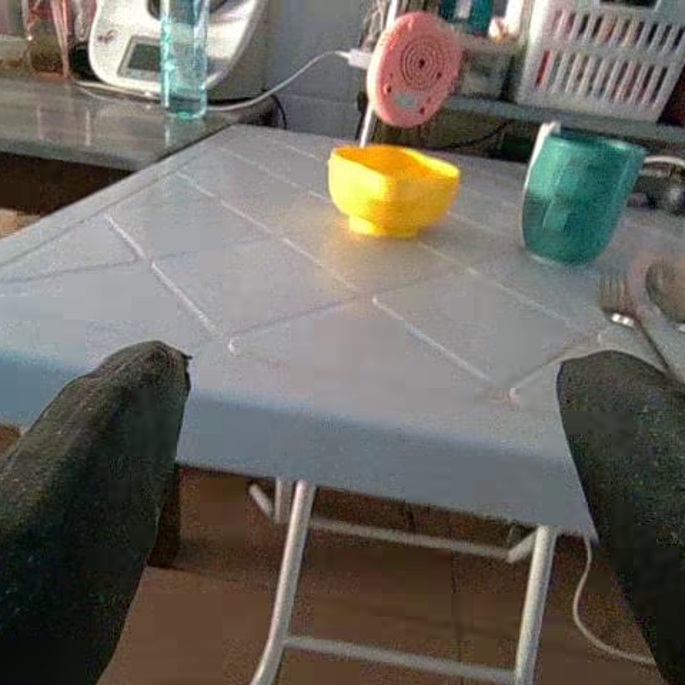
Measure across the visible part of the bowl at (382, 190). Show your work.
Actual size: about 10.0 cm
Edges: (328, 188), (457, 195)
Apparent size = sqrt((457 - 328)^2 + (195 - 188)^2) = 129 px
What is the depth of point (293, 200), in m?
0.53
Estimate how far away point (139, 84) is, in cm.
95.1
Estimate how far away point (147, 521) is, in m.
0.08
